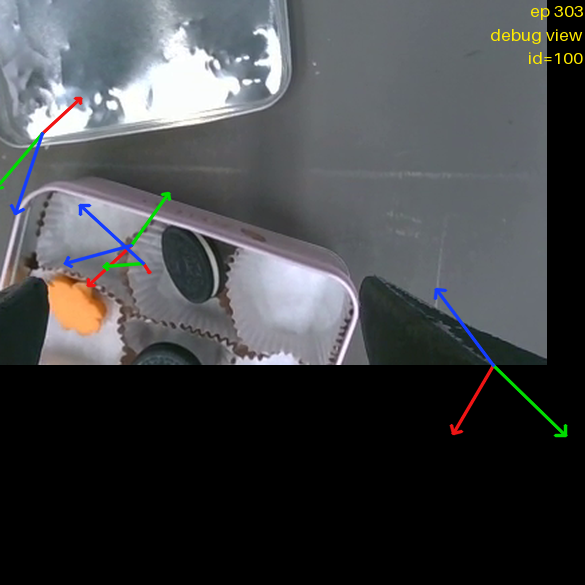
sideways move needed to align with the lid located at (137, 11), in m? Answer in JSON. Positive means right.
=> {"right_m": -0.041}
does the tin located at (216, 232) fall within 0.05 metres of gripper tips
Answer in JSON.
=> {"result": false}
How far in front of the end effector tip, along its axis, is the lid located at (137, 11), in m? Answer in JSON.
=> {"result_m": 0.207}
